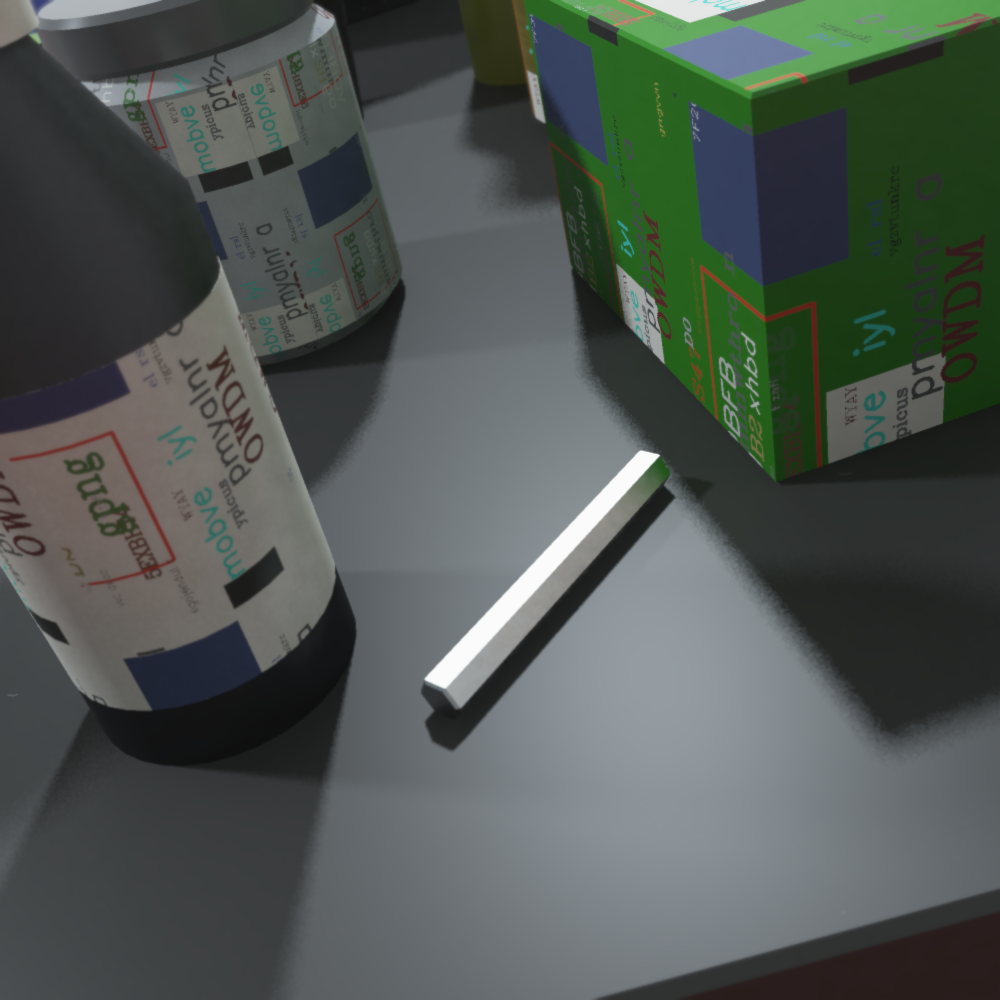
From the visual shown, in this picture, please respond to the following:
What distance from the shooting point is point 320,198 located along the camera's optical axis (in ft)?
0.977

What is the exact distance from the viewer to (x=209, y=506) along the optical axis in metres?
0.173

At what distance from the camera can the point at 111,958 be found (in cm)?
16.9

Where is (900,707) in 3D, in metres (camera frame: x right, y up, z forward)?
(0.065, -0.033, 0.176)

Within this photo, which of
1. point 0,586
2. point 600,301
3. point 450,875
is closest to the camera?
point 450,875

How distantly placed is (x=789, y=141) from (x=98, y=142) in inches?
4.41

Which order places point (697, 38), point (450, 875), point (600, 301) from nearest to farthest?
point (450, 875) → point (697, 38) → point (600, 301)

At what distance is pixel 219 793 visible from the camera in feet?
0.627

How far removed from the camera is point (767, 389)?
216 mm

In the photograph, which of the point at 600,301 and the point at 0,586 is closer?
the point at 0,586

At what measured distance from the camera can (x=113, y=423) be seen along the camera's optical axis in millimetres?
158

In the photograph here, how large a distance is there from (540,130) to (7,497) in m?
0.327

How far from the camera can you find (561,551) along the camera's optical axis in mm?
212

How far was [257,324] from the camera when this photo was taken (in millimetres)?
307

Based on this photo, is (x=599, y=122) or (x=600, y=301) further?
(x=600, y=301)

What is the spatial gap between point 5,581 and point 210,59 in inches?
5.39

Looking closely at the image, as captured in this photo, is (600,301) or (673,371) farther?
(600,301)

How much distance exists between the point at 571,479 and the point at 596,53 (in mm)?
96

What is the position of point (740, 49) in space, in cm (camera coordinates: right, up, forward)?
(4.4, 8.3, 20.2)

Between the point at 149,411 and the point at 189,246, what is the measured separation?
1.00 inches

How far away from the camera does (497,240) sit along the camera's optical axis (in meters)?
0.360

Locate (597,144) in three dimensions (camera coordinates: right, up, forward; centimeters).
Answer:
(2.4, 8.7, 26.8)
